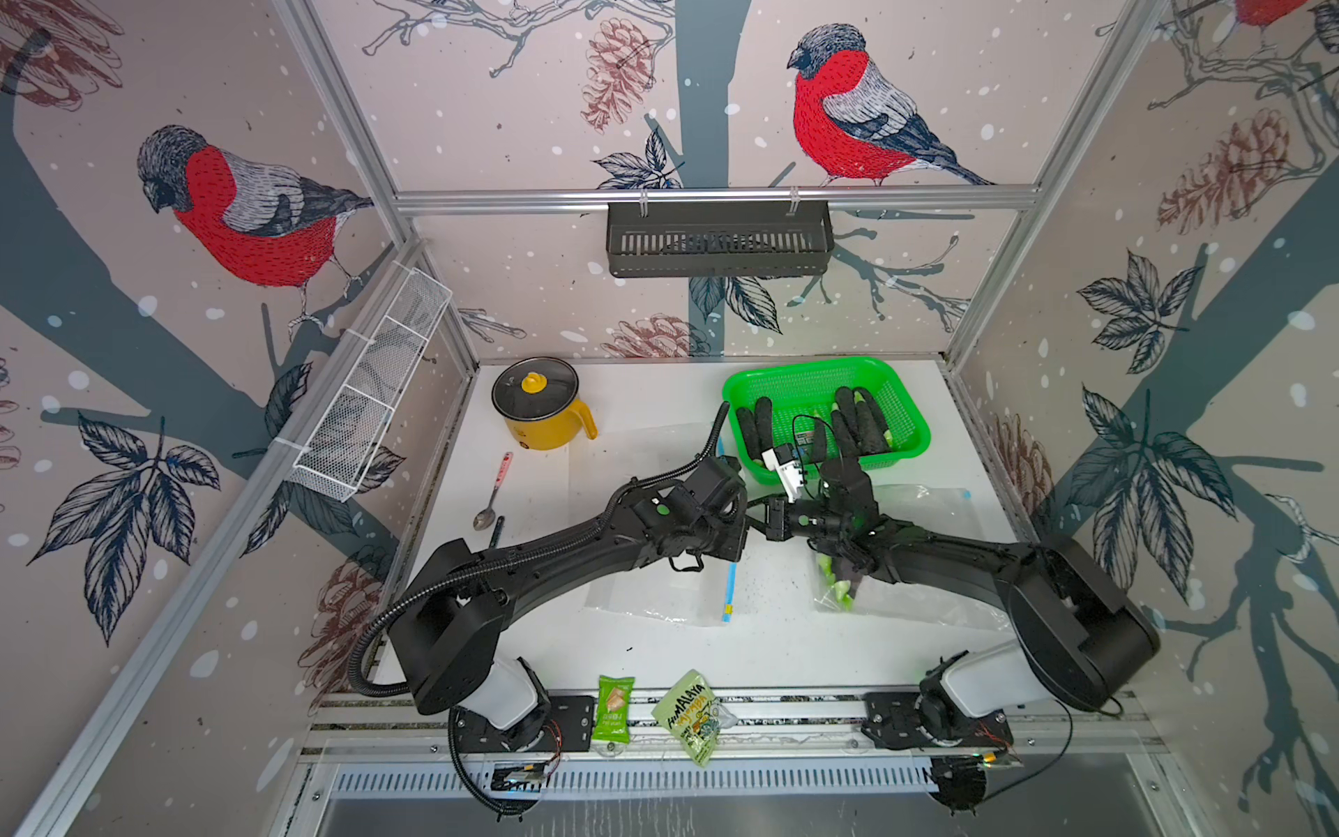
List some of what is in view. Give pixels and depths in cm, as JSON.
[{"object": "eggplant in basket", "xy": [876, 436], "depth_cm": 101.4}, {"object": "white wire mesh basket", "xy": [348, 429], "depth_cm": 82.8}, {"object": "small green snack packet", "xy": [613, 723], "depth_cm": 73.5}, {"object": "green printed snack bag", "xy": [689, 707], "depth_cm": 75.3}, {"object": "black hanging wire shelf", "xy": [682, 240], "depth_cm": 108.3}]
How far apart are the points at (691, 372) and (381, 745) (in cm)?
89.6
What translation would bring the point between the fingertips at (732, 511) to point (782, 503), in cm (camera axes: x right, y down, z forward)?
6.7, -3.0, -8.6
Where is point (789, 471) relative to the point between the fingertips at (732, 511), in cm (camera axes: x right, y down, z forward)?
8.6, -7.2, -3.9
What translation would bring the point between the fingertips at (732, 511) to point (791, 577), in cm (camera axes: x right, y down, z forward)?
10.9, 12.5, 4.9
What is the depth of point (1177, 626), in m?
0.684
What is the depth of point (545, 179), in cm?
94.5
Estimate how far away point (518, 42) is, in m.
0.785
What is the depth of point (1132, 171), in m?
0.892
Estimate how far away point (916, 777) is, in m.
0.707
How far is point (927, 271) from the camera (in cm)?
109.9
